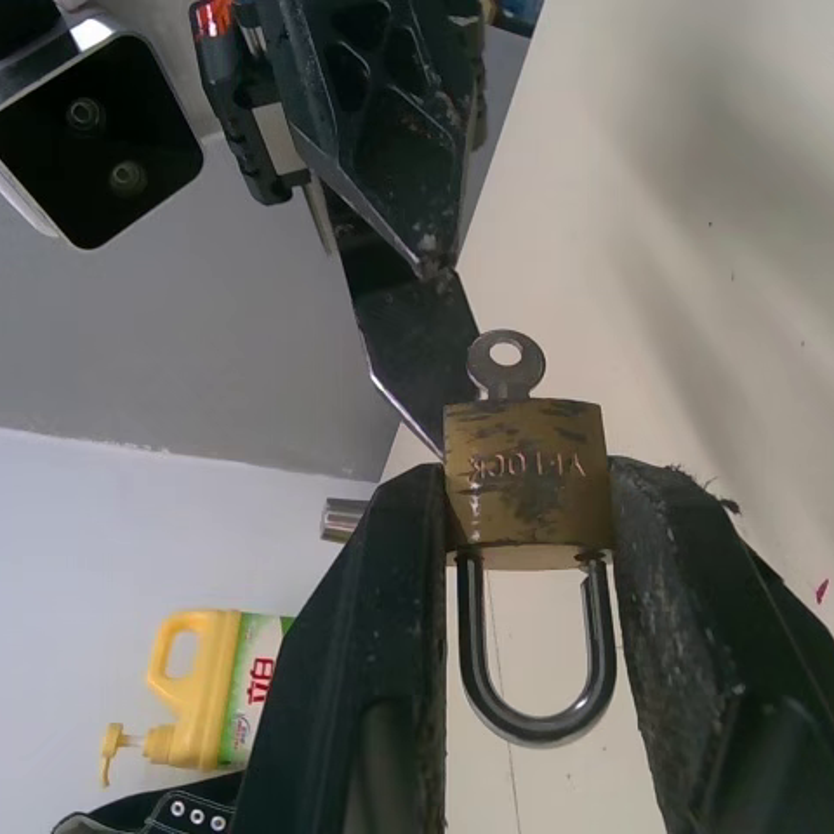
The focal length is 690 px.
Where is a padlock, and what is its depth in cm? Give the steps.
Pixel: (527, 468)
Opposite edges: (519, 334), (543, 744)
Apparent size = √((543 − 519)² + (744 − 334)²) = 411 px
Real size ≈ 6.1 cm
Distance = focal length × real size / apparent size = 690 × 6.1 / 411 = 10.2 cm
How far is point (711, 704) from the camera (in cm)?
6.2
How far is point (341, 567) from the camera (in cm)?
7.4
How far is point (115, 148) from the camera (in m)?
0.153
